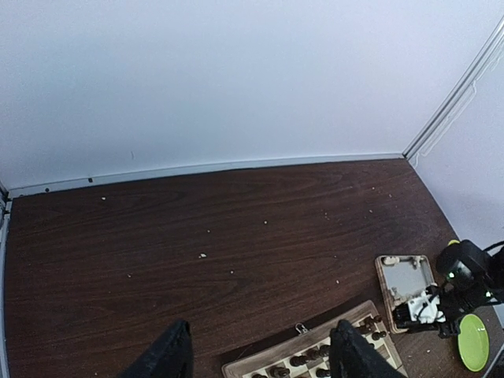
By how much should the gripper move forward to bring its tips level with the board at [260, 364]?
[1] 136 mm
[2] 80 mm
[1] 136 mm
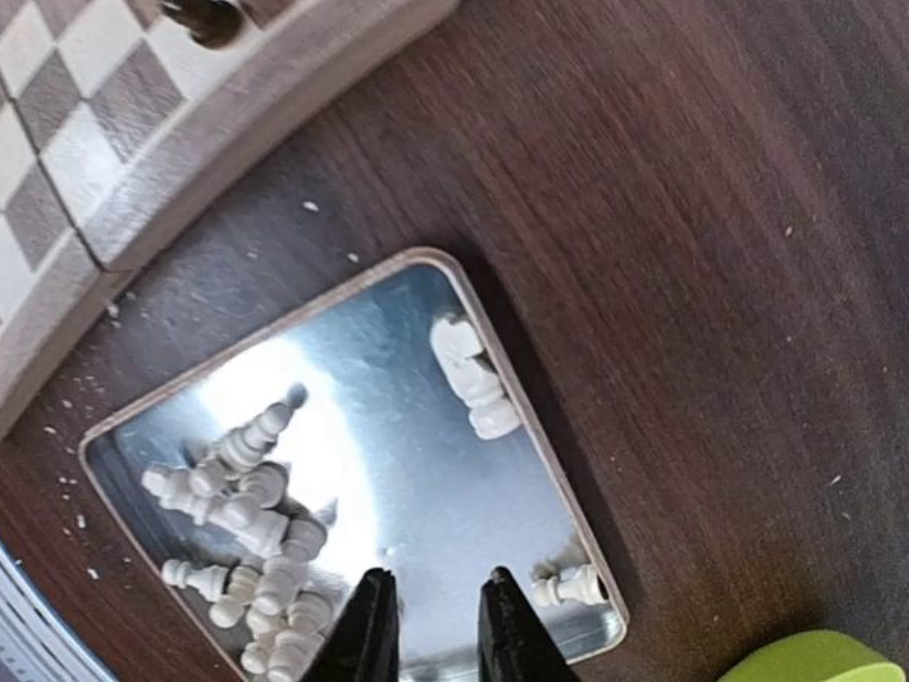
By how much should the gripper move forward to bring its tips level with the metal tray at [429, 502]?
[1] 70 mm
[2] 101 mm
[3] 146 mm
[1] 70 mm
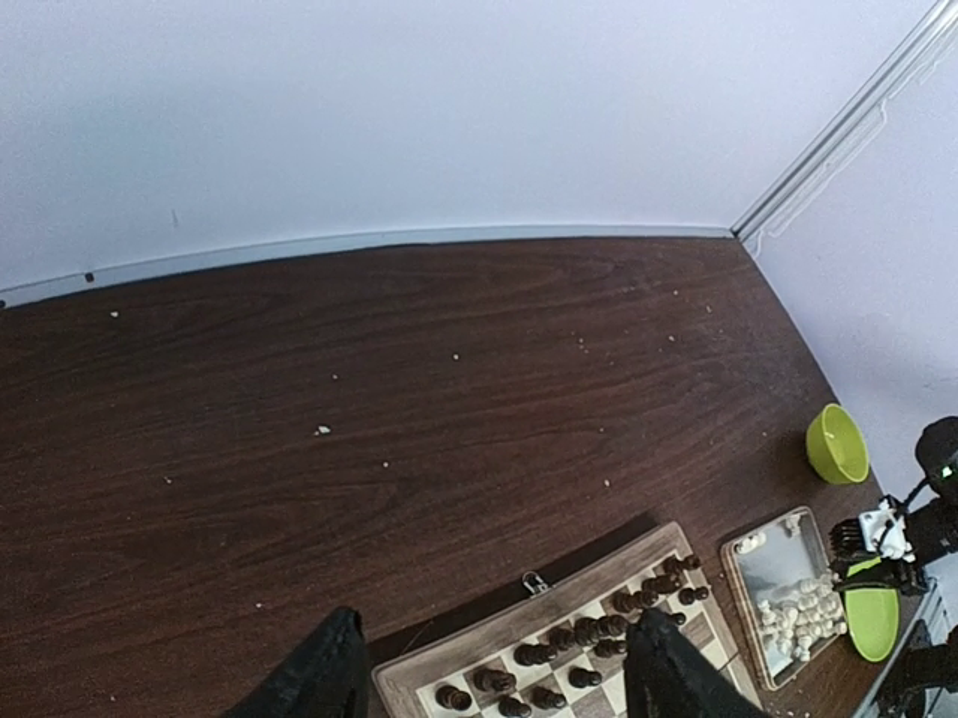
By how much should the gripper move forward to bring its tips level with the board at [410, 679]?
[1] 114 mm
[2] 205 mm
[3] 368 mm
[1] 114 mm
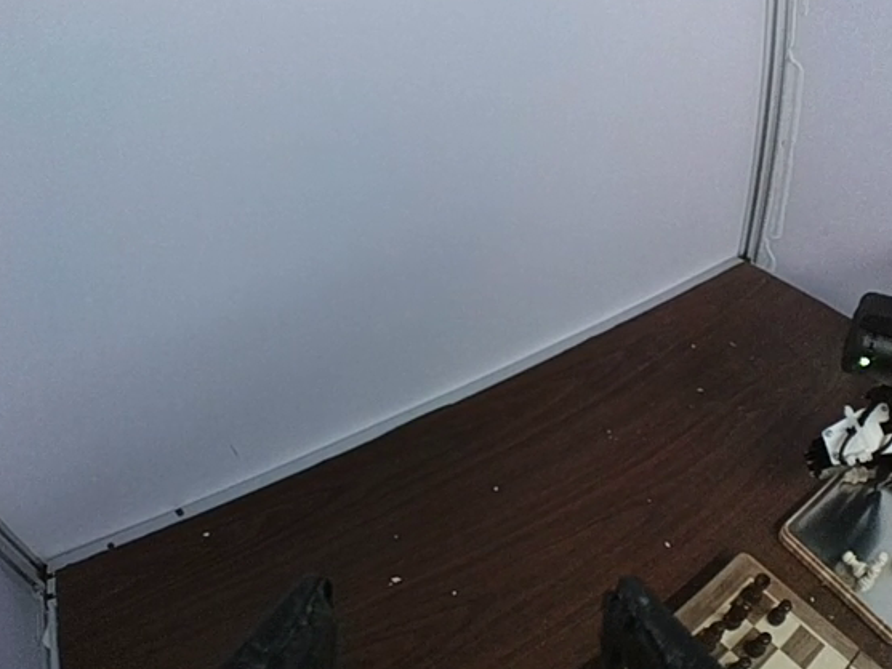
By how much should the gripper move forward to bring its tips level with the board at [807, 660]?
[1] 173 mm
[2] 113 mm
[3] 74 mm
[2] 113 mm
